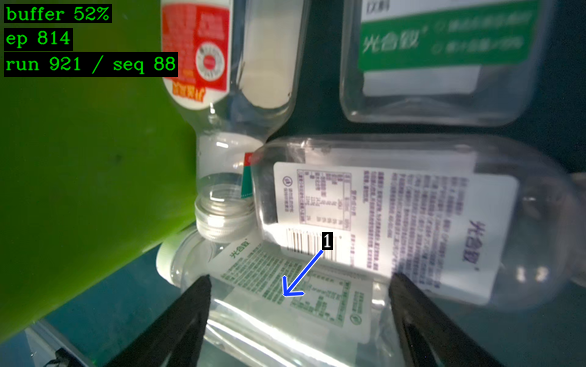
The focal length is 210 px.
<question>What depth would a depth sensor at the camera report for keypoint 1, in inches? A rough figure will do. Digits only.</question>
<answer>4</answer>
